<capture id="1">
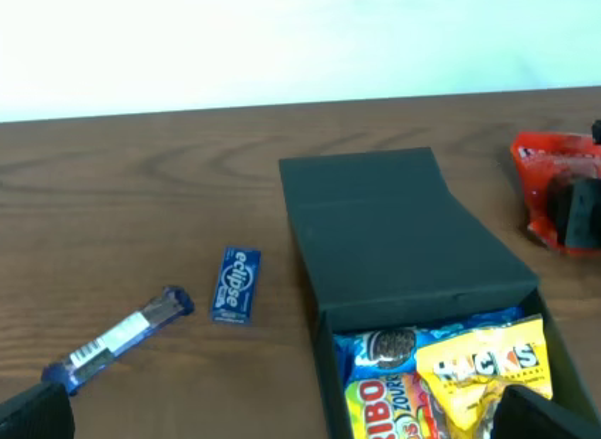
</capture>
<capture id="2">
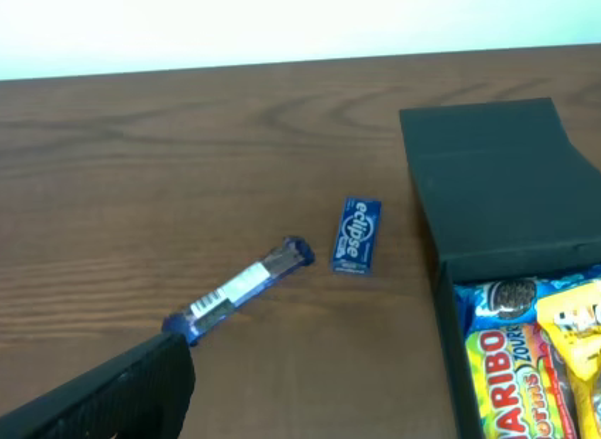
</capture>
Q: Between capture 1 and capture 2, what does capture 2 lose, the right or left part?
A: right
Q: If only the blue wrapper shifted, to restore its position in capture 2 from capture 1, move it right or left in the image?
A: right
